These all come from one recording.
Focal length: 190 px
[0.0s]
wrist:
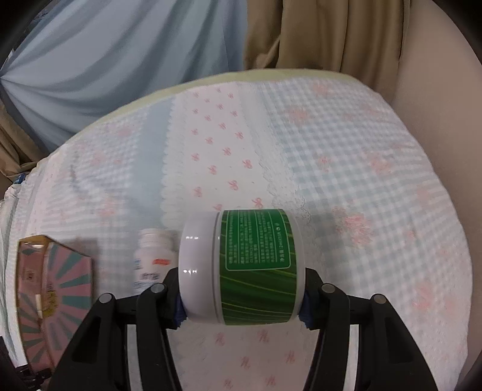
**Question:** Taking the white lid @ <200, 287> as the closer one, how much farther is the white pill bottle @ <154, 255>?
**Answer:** Roughly 95 millimetres

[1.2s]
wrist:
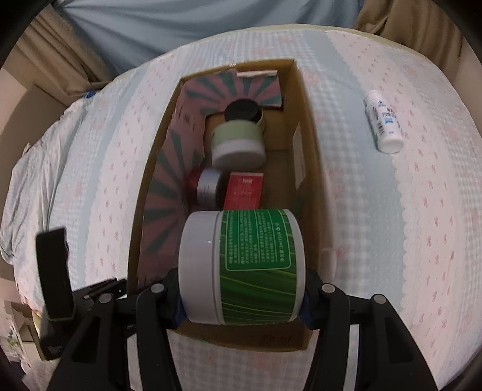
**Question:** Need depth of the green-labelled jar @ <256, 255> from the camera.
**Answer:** Roughly 74 millimetres

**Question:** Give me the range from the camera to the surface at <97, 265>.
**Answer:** Roughly 284 millimetres

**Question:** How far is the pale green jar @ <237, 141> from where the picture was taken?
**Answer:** Roughly 201 millimetres

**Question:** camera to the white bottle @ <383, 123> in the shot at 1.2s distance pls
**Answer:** Roughly 188 millimetres

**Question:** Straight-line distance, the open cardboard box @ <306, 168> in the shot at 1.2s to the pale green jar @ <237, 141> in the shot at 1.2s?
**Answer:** Roughly 87 millimetres

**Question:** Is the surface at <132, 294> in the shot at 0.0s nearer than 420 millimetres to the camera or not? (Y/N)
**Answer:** Y

